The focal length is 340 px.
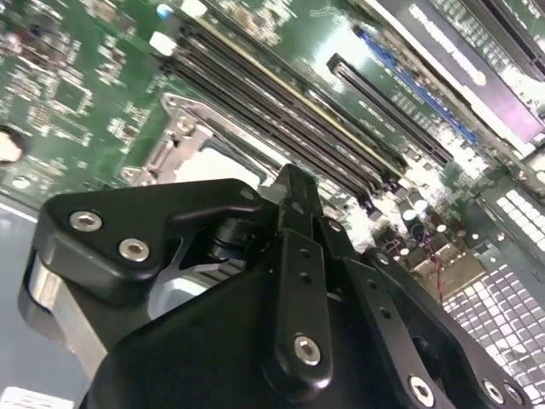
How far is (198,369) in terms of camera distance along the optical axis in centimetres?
5.8

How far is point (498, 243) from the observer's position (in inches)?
8.46

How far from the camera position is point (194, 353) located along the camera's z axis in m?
0.060

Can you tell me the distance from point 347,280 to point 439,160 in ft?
0.448

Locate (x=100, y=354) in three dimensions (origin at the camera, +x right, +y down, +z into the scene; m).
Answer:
(-0.032, 0.028, 0.062)

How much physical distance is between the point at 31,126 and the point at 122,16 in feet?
0.285

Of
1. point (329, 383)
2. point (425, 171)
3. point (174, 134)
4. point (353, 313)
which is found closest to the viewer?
point (329, 383)

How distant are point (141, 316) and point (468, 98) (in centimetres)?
12.0

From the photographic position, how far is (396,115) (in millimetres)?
181

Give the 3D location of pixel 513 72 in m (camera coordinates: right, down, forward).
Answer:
(0.129, -0.069, 0.177)

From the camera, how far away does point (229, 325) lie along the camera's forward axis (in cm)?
6.9

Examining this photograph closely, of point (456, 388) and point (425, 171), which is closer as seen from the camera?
point (456, 388)

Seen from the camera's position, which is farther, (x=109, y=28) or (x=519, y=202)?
(x=519, y=202)

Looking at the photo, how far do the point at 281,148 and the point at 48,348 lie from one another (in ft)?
0.553

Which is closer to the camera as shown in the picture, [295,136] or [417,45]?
[417,45]

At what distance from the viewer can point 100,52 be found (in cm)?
17.0

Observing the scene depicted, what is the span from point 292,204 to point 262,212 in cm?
1.4

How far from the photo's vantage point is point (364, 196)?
21.4 centimetres

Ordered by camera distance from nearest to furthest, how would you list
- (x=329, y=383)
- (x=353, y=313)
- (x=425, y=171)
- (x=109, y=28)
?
1. (x=329, y=383)
2. (x=353, y=313)
3. (x=109, y=28)
4. (x=425, y=171)

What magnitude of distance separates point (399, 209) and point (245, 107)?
0.407 feet

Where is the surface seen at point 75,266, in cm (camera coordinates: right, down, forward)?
(-4.0, 1.3, 6.7)

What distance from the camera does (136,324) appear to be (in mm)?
69

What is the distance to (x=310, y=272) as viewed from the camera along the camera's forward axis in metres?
0.086
